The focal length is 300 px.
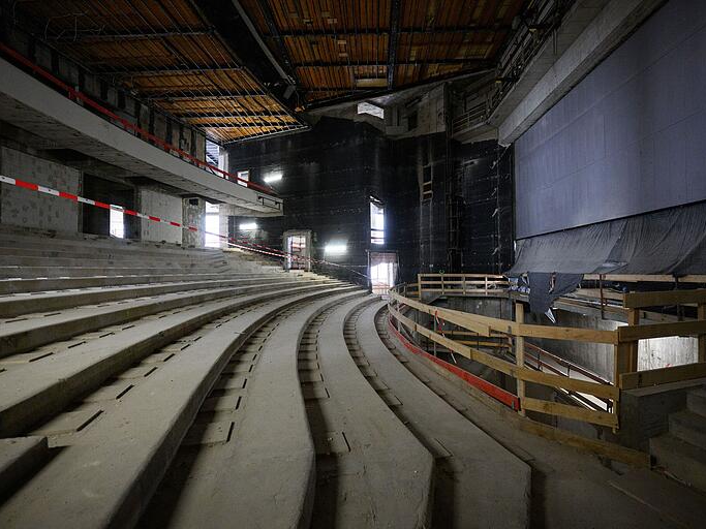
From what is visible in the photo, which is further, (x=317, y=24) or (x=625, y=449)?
(x=317, y=24)

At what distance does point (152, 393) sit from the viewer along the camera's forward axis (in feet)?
6.97

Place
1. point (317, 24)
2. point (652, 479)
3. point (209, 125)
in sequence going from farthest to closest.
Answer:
point (209, 125) > point (317, 24) > point (652, 479)

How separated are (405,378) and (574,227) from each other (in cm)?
867

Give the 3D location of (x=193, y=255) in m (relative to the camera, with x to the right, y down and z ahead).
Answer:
(-5.36, -0.30, 10.21)

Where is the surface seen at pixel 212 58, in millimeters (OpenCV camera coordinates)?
(-4572, -6749, 9847)

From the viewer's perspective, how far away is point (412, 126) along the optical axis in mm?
16171

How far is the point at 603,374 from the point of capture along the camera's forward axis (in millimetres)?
8196

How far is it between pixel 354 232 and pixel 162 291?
1120 centimetres

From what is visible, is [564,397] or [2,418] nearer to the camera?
[2,418]

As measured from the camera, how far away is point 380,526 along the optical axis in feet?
4.68

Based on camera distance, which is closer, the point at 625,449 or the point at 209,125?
the point at 625,449

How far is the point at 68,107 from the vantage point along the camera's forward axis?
7041mm

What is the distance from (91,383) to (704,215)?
9.61m

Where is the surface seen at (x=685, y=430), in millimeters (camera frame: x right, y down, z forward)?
(2562, 1274, 2184)

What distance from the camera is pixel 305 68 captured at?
12.0 metres

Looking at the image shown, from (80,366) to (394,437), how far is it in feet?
7.46

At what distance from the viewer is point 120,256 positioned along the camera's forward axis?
7023 millimetres

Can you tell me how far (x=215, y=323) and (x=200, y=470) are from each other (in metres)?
3.16

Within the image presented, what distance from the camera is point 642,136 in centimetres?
672

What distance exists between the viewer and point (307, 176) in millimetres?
16708

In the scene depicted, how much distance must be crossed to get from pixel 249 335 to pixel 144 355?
1648 mm

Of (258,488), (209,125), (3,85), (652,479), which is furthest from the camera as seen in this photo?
(209,125)
